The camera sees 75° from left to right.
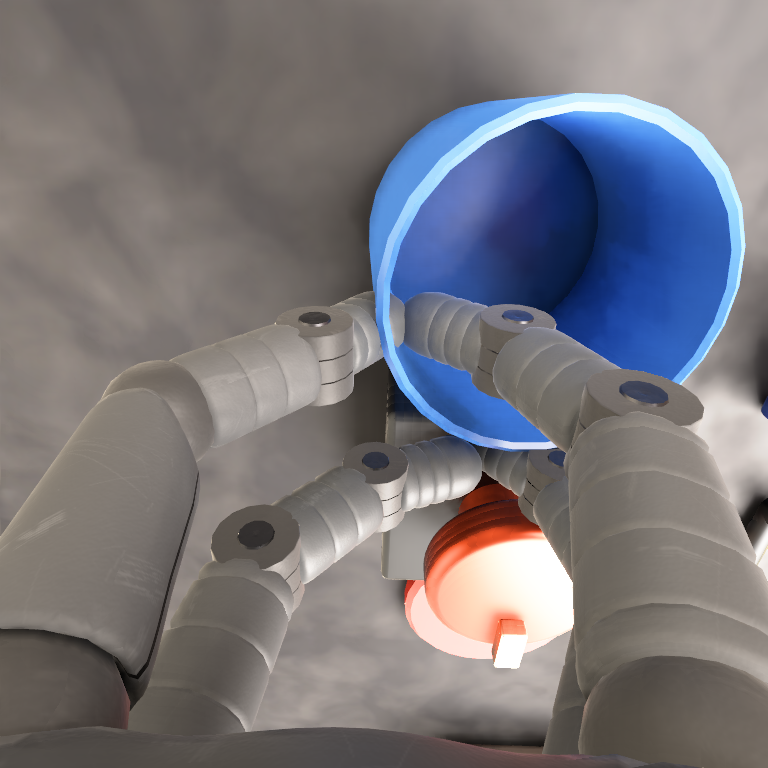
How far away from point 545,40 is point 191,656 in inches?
6.89

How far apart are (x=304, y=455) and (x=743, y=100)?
0.662 feet

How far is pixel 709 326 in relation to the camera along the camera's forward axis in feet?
0.375

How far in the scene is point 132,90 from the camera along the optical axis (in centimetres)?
15.3

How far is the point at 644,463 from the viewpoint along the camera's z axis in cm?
6.4

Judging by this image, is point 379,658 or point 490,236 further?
point 379,658

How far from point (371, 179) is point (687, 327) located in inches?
4.11

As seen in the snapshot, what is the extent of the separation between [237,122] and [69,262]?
3.23 inches

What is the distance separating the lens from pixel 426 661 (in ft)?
1.012

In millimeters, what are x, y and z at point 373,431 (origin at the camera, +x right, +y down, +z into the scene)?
(-5, 21, 218)

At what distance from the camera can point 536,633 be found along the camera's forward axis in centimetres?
15.6

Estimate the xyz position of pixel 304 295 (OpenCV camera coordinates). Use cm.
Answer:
(-3.0, -3.3, 18.7)

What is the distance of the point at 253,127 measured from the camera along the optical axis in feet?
0.518

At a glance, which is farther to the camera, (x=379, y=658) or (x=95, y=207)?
(x=379, y=658)

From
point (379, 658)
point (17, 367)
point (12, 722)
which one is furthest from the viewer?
point (379, 658)

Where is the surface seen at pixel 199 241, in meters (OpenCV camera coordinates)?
(-0.065, -0.051, 0.177)

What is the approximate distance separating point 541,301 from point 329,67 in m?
0.102

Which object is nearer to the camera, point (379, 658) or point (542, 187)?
point (542, 187)

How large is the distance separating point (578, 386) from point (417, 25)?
0.398 ft

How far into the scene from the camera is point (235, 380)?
85 mm

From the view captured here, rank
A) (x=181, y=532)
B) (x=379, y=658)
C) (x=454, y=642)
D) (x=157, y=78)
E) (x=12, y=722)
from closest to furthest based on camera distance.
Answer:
(x=12, y=722) → (x=181, y=532) → (x=157, y=78) → (x=454, y=642) → (x=379, y=658)

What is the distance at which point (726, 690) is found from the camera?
4.0cm

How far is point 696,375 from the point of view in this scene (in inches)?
7.92
